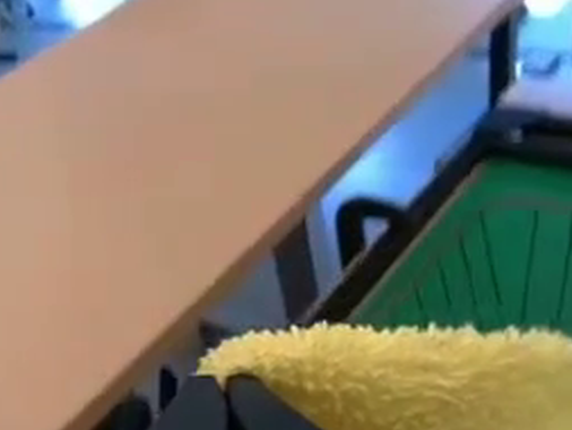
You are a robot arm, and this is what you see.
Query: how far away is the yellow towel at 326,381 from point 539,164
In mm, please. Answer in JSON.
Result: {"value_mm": 732}
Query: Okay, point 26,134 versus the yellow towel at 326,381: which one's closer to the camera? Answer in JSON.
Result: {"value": "yellow towel at 326,381"}
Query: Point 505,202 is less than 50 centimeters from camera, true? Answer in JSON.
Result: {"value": false}
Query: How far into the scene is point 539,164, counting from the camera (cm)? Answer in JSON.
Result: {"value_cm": 81.0}
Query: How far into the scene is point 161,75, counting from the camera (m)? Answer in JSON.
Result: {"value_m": 1.177}
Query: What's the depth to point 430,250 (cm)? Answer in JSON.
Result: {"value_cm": 73.0}
